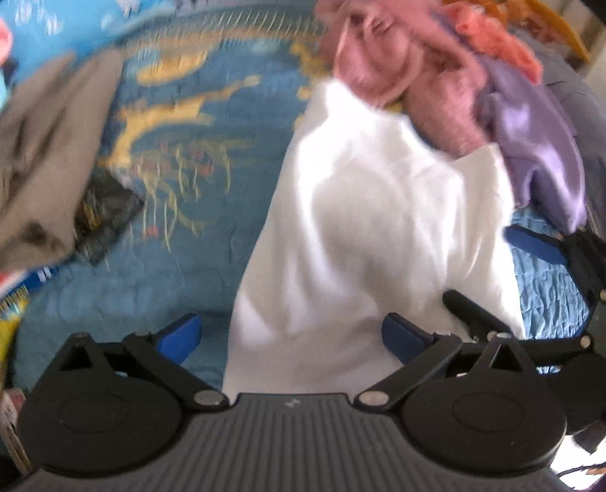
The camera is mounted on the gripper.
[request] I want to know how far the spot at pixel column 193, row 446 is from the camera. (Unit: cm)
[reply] Its depth is about 4.4 cm.
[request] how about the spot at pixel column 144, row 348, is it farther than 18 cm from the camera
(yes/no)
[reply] No
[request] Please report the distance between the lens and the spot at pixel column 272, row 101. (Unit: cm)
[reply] It's 25.5 cm away.
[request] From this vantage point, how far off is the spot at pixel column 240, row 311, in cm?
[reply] I'd estimate 15.0 cm.
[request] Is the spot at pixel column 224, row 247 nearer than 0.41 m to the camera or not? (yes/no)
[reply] Yes
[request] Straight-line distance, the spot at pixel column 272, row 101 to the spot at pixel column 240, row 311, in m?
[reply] ~0.209 m
